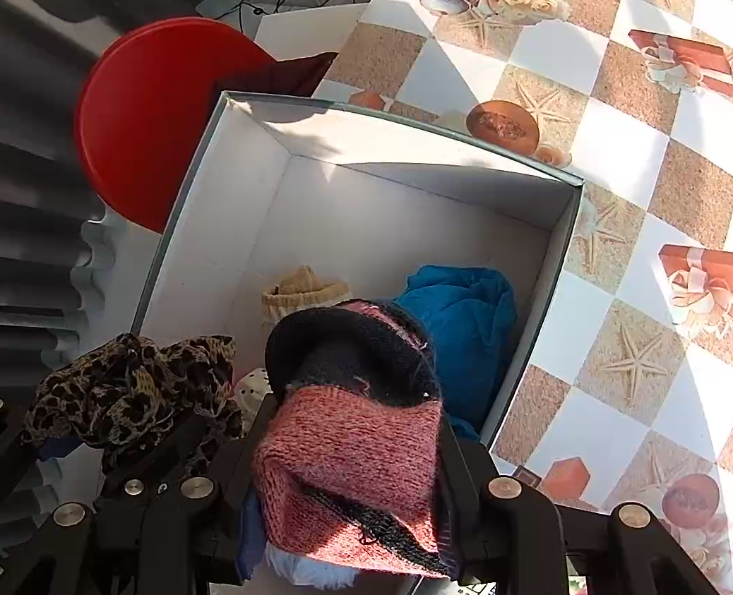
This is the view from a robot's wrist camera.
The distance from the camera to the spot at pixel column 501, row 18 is 278 millimeters.
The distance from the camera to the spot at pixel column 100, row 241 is 1042 millimeters.
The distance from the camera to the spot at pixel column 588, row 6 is 258 millimeters.
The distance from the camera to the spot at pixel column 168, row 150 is 548 millimeters.
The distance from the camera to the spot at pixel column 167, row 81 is 493 millimeters.
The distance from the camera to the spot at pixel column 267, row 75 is 568 millimeters.
